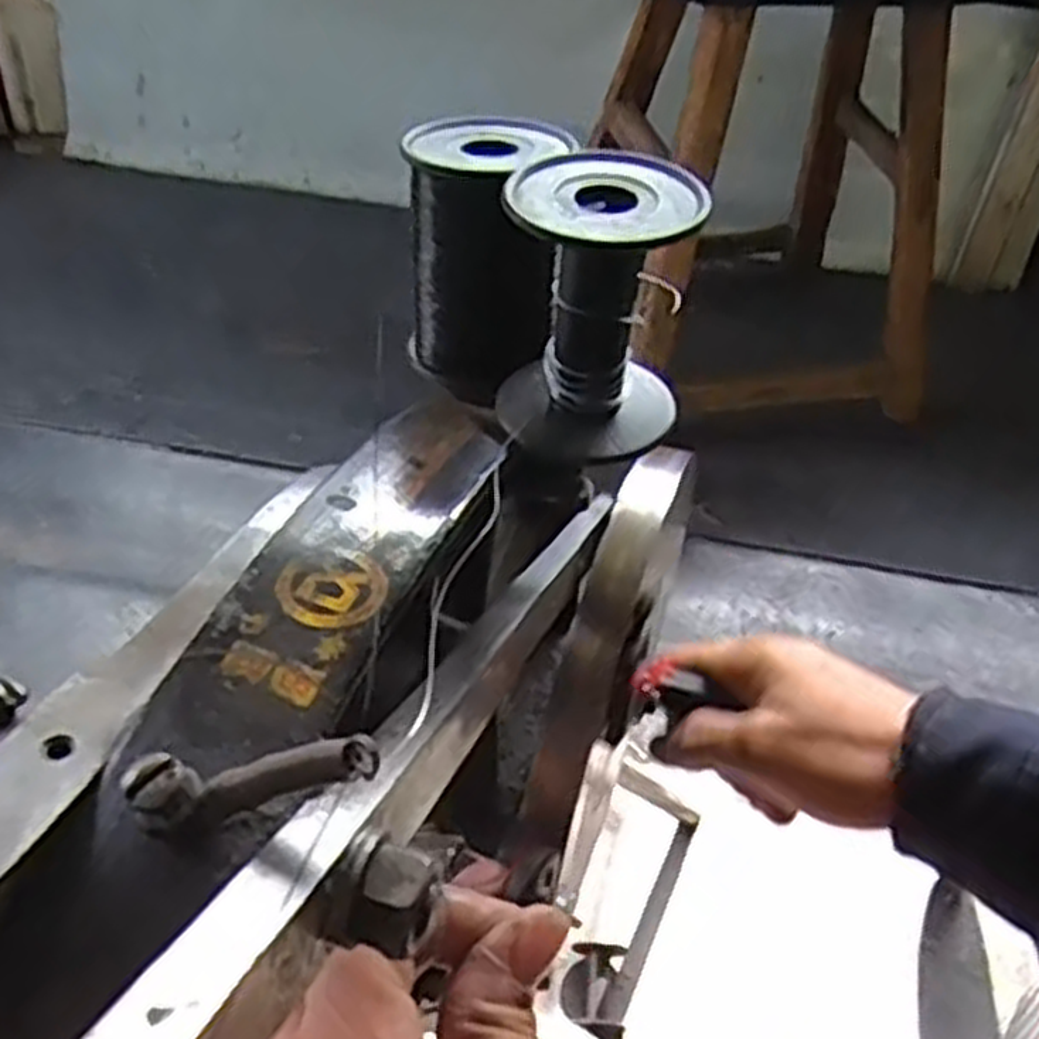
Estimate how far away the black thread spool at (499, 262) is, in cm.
25.8
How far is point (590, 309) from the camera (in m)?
0.211
